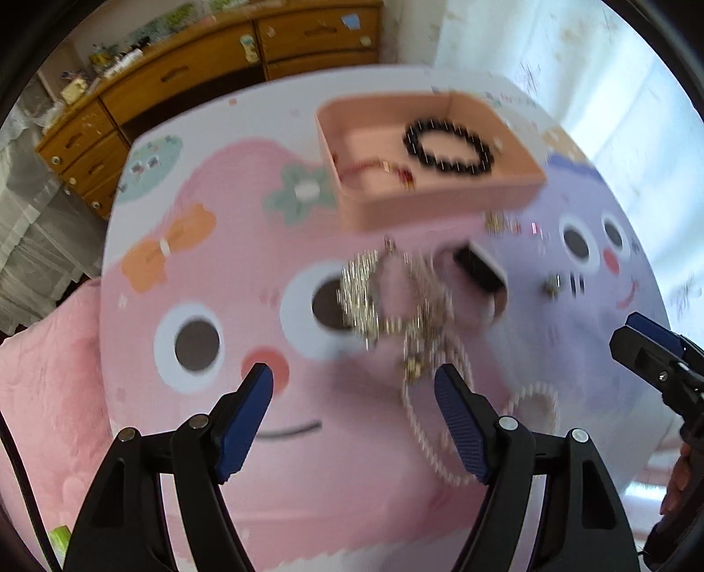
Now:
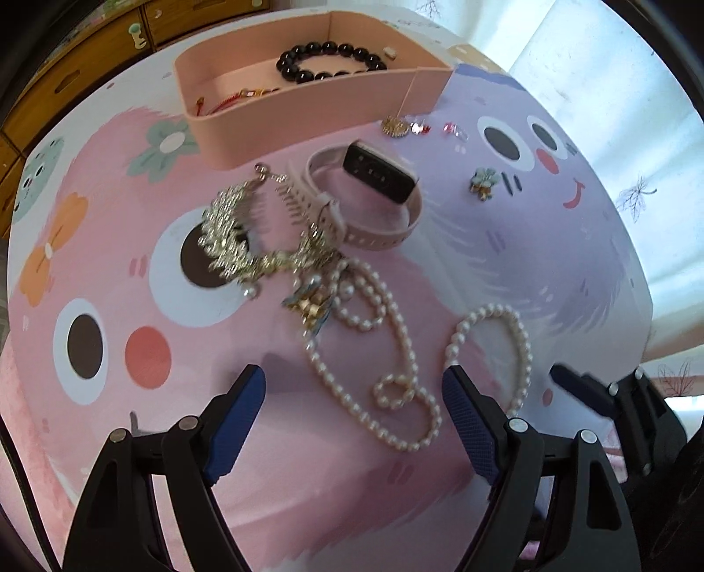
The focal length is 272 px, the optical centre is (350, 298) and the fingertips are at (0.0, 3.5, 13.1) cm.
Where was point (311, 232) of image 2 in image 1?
[424, 308]
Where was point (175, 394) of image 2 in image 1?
[283, 407]
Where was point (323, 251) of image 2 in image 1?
[430, 324]
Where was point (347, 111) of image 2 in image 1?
[462, 207]
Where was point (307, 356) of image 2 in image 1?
[401, 403]
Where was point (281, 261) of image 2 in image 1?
[400, 327]
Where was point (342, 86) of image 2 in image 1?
[464, 192]
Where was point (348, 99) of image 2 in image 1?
[465, 199]
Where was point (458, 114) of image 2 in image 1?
[545, 211]
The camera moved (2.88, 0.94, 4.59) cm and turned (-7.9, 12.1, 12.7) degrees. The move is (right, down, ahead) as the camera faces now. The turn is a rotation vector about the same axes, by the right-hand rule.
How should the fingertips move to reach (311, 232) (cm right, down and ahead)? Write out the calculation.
In image 1: (424, 308)
Lens distortion: too large to triangulate
Depth by eye ~ 13.1 cm
Right of the camera = (x - centre x) * depth / focal length = (311 - 350) * 13.1 / 272 = -1.9 cm
Down from the camera = (y - centre y) * depth / focal length = (232 - 298) * 13.1 / 272 = -3.2 cm
From the fingertips = (right, down, depth) - fingertips = (-1.9, -3.2, 13.1) - (0.0, 3.5, 13.1) = (-1.9, -6.7, 0.0) cm
Would closing now pinch that exact spot? no
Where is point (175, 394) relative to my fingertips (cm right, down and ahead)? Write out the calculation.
In image 1: (283, 407)
Lens distortion: too large to triangulate
Depth by eye ~ 11.5 cm
Right of the camera ~ -9.3 cm
Down from the camera ~ 5.0 cm
From the fingertips = (right, down, depth) - fingertips = (-9.3, 5.0, 11.5) - (0.0, 3.5, 13.1) = (-9.3, 1.5, -1.6) cm
Would closing now pinch that exact spot? no
